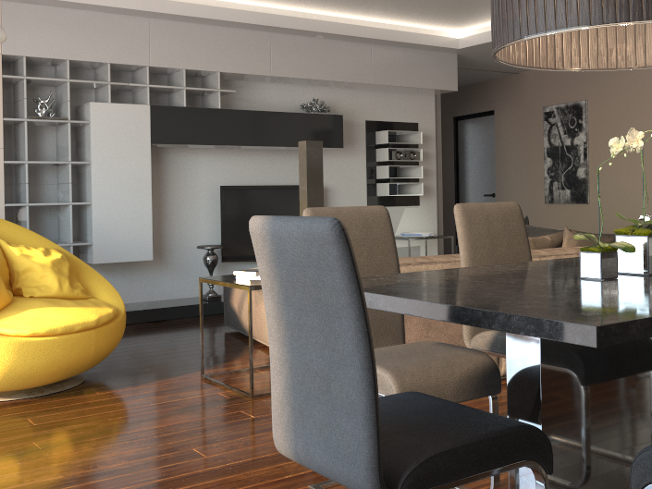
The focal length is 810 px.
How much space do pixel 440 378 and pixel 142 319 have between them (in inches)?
181

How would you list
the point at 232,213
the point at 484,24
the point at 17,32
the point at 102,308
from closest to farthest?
1. the point at 102,308
2. the point at 17,32
3. the point at 232,213
4. the point at 484,24

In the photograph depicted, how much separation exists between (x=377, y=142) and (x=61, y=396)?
16.1ft

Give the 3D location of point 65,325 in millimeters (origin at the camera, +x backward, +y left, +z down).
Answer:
(-4241, 1321, 409)

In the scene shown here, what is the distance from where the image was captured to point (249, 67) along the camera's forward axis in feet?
23.7

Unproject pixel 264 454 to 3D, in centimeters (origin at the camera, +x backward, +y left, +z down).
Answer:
(-325, 24, 82)

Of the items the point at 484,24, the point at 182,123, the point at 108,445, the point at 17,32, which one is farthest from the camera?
the point at 484,24

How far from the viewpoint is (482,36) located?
798 cm

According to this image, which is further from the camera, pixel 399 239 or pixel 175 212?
pixel 399 239

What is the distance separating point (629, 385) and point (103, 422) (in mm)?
2425

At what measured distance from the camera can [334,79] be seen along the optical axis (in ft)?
25.3

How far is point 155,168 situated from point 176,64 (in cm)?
95

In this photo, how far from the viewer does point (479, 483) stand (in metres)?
2.84

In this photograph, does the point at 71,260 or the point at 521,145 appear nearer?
the point at 71,260

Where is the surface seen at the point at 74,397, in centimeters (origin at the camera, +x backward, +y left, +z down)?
(-426, 127, 77)

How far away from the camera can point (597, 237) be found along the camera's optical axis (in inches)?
192

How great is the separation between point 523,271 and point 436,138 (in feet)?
22.9

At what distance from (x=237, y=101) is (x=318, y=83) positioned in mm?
841

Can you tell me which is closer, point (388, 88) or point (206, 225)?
point (206, 225)

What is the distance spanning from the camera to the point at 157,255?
23.7 feet

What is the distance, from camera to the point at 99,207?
6554 mm

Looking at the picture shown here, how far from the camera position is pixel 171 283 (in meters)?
7.32

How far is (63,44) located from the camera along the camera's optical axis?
20.8ft
